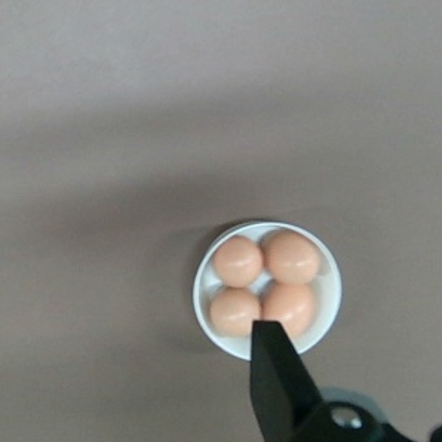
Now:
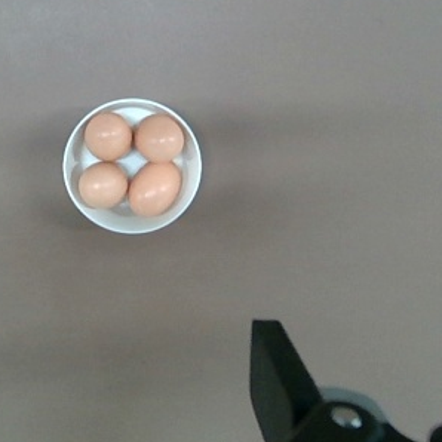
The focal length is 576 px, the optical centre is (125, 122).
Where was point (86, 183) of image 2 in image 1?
[219, 312]
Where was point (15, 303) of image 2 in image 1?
[142, 436]
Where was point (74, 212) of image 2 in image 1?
[198, 336]
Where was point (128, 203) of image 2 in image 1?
hidden
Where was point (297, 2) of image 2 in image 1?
[413, 98]
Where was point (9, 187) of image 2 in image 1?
[128, 316]
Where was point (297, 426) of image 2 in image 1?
on the gripper
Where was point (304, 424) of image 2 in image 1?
on the gripper
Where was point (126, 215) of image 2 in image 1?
hidden
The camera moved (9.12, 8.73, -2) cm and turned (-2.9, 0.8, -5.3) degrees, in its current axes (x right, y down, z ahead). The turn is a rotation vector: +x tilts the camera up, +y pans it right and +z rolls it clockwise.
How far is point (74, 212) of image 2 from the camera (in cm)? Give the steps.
Match in image 1: (198, 336)
Lens distortion: small
Corrected for the turn = (198, 336) rotated by (2.9, -0.8, 5.3) degrees = (170, 308)
Shift in x = 170 - 74 = 96 px
Pixels from centre = 170 - 125 = 45 px
Depth = (focal length · move right - pixels from centre · move ahead) / shift = (576 · 9.12 - 45 · (-2)) / 96 = (5253.12 - (-90)) / 96 = 5343.12 / 96 = 55.7 cm
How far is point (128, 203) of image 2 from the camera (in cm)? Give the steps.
Match in image 1: hidden, so can't triangulate
Depth by eye ≈ 51.6 cm
